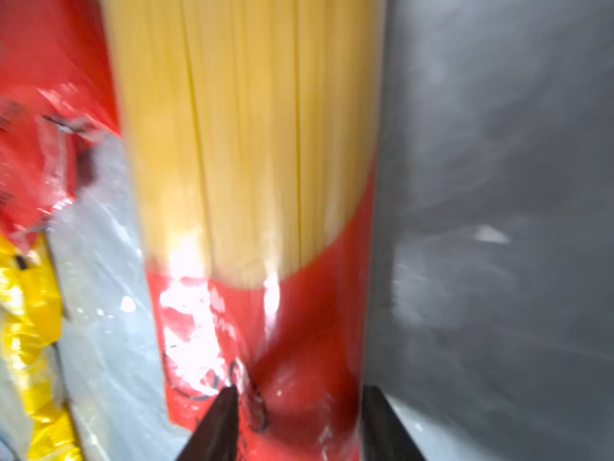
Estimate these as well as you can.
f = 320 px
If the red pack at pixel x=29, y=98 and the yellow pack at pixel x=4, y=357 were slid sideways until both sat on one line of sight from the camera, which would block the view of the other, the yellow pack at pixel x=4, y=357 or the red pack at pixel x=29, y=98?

the red pack

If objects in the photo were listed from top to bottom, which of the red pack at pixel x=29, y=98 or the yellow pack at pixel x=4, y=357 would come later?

the yellow pack

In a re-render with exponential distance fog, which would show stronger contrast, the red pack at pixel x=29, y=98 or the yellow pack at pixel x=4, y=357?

the red pack

